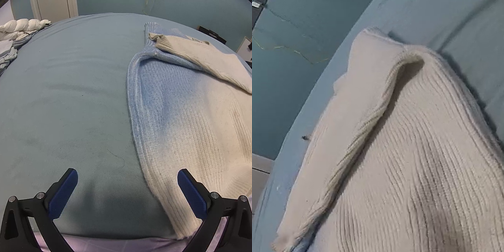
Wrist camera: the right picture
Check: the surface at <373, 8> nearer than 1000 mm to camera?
yes
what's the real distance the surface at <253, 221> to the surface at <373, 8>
970 mm
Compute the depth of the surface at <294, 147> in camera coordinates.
790 mm
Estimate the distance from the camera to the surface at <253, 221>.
1135 mm
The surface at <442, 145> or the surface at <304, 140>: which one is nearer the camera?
the surface at <442, 145>
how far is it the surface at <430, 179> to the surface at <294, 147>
640 mm
